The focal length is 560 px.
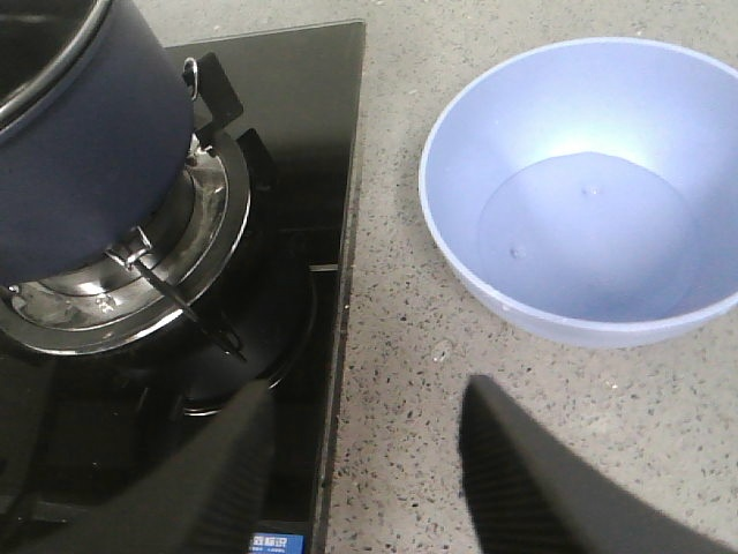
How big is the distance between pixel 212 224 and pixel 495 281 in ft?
0.561

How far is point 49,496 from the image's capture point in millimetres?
281

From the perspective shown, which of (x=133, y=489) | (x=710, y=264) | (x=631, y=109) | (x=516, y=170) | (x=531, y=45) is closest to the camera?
(x=133, y=489)

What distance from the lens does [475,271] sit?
27.8 centimetres

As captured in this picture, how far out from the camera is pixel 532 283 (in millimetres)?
283

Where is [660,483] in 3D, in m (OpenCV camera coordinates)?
(0.119, 0.090, 0.236)

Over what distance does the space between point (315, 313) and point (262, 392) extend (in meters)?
0.201

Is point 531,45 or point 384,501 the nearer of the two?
point 384,501

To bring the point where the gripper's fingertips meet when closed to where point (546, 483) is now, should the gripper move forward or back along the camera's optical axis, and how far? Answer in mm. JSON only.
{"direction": "back", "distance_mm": 41}

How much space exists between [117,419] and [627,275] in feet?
0.878

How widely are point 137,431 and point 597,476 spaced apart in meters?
0.266

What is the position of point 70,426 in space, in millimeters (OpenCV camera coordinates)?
(-159, 85, 299)

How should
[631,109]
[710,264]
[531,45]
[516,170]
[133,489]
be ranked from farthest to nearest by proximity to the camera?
[531,45] → [516,170] → [631,109] → [710,264] → [133,489]

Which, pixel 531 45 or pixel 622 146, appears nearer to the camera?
pixel 622 146

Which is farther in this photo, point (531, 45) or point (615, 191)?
point (531, 45)

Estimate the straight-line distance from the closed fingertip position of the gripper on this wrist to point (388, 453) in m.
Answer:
0.158

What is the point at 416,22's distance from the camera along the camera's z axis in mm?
414

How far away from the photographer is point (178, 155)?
284mm

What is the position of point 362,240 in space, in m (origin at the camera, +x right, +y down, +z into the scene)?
(-0.006, -0.014, 0.328)

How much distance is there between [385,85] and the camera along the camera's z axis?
0.388m

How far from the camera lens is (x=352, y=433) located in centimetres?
27.3

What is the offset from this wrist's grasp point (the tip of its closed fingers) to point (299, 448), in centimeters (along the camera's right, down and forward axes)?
(-3.6, 5.6, 15.4)

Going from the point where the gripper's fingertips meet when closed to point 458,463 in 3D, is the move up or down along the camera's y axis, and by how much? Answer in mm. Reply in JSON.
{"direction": "down", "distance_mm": 58}

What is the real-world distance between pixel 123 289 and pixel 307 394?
13.0cm

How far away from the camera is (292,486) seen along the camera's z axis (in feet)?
0.861

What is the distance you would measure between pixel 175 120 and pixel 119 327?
0.120m

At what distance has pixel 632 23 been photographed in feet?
1.202
